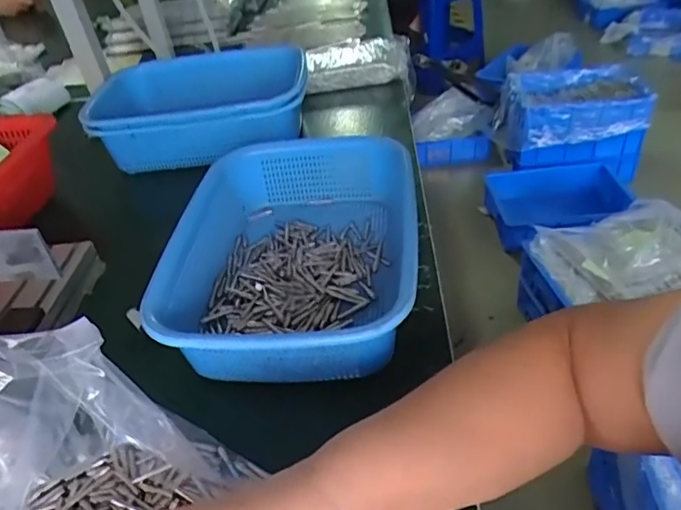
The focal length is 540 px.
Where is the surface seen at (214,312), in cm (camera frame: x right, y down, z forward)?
(-11.4, 5.2, 49.2)

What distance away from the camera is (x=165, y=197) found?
0.763 m

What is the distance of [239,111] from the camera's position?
2.263 ft

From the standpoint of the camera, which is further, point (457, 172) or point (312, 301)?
point (457, 172)

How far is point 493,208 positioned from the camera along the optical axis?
1871 mm

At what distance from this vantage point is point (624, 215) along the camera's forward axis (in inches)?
54.33

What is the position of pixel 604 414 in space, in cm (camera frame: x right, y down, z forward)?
(16.0, 9.7, 33.1)

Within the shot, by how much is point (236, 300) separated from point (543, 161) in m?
1.611

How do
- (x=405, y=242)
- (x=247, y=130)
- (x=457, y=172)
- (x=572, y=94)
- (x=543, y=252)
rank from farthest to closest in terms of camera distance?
1. (x=457, y=172)
2. (x=572, y=94)
3. (x=543, y=252)
4. (x=247, y=130)
5. (x=405, y=242)

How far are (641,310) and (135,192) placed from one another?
64.4cm

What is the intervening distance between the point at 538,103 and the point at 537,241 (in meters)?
0.789

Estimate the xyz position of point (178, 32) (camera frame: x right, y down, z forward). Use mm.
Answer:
(-399, -547, 1339)

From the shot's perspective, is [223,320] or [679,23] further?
[679,23]

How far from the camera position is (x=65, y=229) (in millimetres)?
761

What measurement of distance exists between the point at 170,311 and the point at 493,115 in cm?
204.4

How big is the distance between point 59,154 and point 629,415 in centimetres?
71.7

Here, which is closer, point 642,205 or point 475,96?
point 642,205

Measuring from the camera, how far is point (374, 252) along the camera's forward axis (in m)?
0.532

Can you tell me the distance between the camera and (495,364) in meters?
0.349

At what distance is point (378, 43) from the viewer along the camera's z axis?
97.6 cm

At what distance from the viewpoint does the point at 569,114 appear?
5.751 ft

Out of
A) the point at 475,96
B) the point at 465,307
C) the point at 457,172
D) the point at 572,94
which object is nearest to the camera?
the point at 465,307

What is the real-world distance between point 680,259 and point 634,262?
96 millimetres
